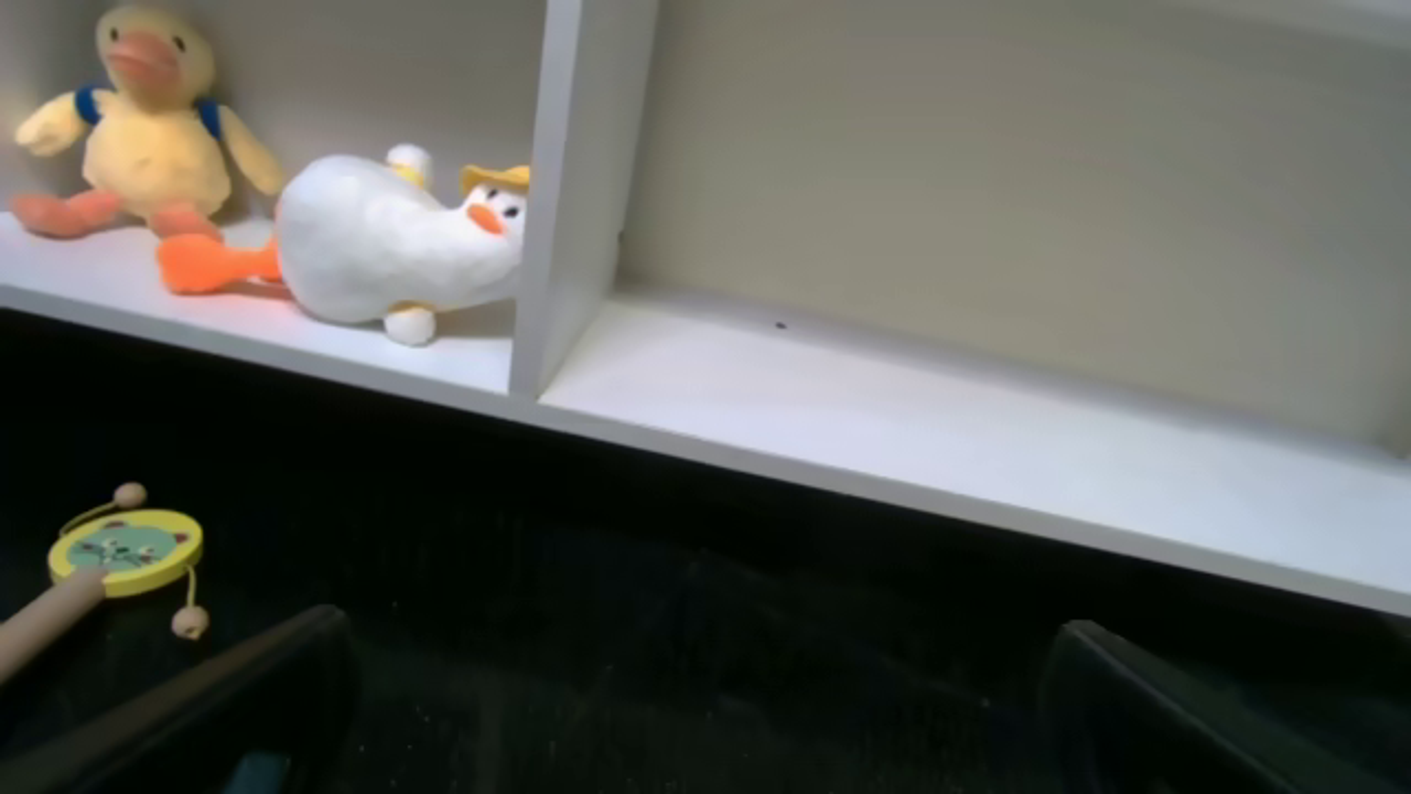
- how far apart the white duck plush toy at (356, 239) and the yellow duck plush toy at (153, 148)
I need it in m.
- ~0.161 meters.
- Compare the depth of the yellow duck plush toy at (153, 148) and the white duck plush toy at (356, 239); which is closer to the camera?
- The white duck plush toy.
